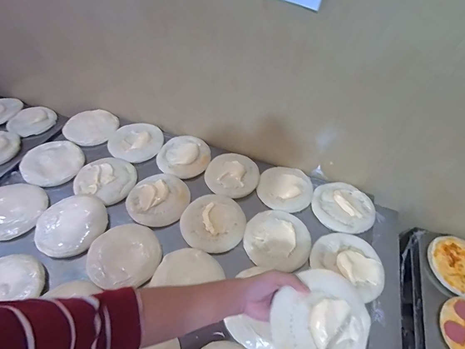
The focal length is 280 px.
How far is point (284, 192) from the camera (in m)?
0.721
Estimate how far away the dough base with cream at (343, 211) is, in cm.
69.2
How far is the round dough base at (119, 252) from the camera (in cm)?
59.3
